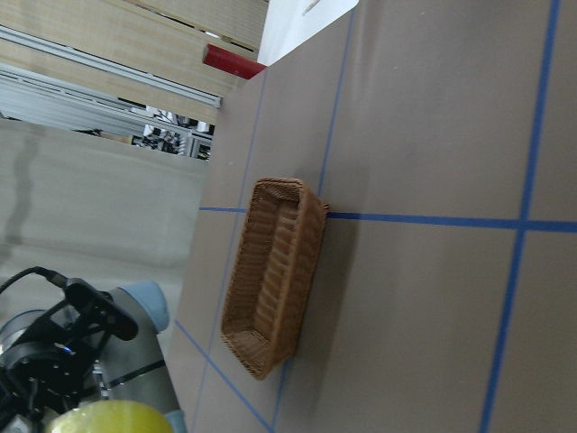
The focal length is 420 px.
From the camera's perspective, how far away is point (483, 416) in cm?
41.0

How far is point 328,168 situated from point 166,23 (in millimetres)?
1395

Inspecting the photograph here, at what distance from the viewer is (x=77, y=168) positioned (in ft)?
6.020

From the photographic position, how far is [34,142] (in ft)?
5.773

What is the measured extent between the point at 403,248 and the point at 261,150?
59.1 centimetres

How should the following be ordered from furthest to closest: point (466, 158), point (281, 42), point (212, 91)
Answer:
point (212, 91)
point (281, 42)
point (466, 158)

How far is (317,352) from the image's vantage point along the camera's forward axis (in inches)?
26.66

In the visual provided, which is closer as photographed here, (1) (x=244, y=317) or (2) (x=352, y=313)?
(2) (x=352, y=313)

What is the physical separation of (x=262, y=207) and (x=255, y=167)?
226 millimetres

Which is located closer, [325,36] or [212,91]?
[325,36]

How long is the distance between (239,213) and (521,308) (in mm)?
799

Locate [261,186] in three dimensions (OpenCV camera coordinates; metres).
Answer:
(-0.058, -0.060, 0.863)

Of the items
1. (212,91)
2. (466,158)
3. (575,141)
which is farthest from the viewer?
(212,91)

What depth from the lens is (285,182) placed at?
74.4cm

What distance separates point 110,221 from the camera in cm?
189.7

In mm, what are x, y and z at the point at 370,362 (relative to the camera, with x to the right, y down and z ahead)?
(112, 200, 566)

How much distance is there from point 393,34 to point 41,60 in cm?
161.5

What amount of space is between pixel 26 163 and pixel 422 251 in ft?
5.859

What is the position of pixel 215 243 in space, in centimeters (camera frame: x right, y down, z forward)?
(-22.0, 8.3, 123.9)

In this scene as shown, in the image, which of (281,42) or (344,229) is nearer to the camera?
(344,229)

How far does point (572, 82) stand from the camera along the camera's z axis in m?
0.396

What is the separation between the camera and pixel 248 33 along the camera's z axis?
2.022 metres

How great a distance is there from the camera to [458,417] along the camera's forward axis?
1.424 ft
